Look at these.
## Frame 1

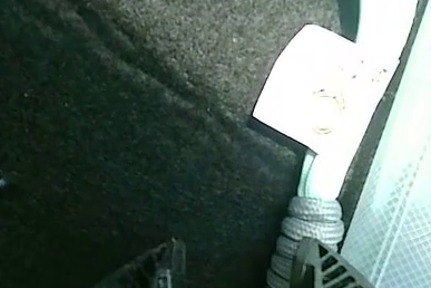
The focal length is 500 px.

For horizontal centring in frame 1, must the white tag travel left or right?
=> Left.
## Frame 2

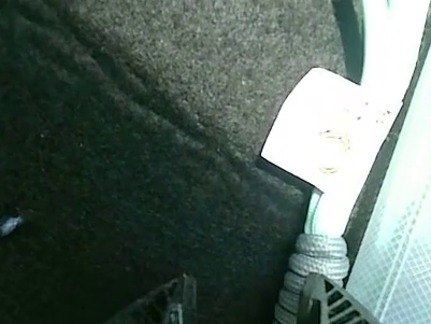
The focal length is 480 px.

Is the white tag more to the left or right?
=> Right.
